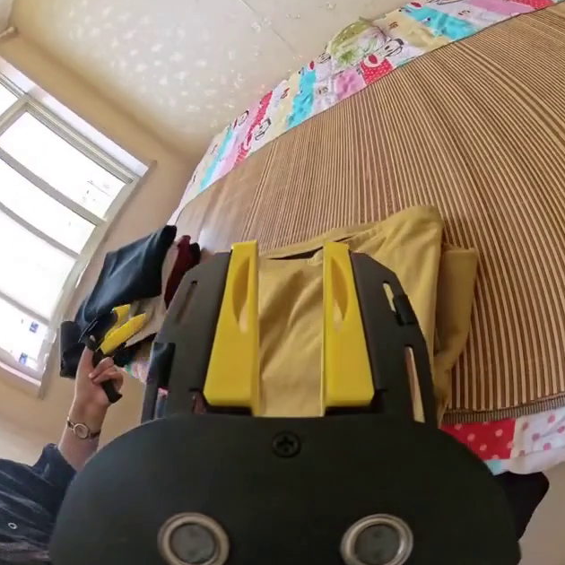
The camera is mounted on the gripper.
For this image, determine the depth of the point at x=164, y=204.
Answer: The distance between the camera and the point at x=164, y=204 comes out to 1.650 m.
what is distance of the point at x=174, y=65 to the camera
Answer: From where the picture was taken, the point at x=174, y=65 is about 1.061 m away.
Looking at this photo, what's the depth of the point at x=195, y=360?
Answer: The distance from the camera to the point at x=195, y=360 is 0.071 m.
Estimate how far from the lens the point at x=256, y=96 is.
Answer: The point at x=256, y=96 lies at roughly 1.263 m from the camera.
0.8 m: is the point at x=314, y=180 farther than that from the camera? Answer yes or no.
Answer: no
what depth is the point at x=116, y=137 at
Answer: The point at x=116, y=137 is at a depth of 1.348 m.
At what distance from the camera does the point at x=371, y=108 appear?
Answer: The point at x=371, y=108 lies at roughly 0.488 m from the camera.
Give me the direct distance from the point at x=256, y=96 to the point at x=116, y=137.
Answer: From the point at x=256, y=96 to the point at x=116, y=137 it is 1.047 m.
